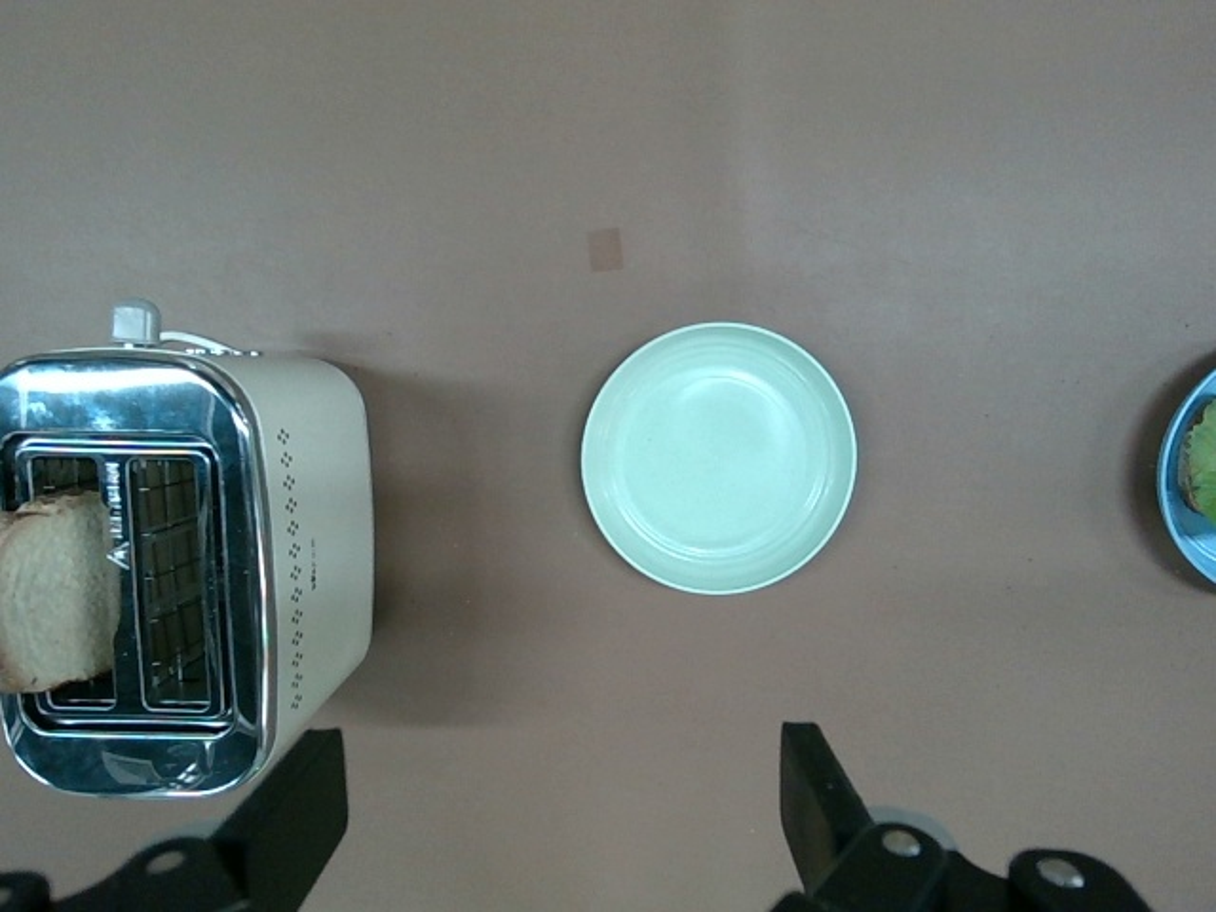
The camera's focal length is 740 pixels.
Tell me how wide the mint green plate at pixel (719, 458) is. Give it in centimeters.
20.0
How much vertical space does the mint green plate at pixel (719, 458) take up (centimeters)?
1.9
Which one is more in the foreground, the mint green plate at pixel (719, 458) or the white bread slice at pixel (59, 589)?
white bread slice
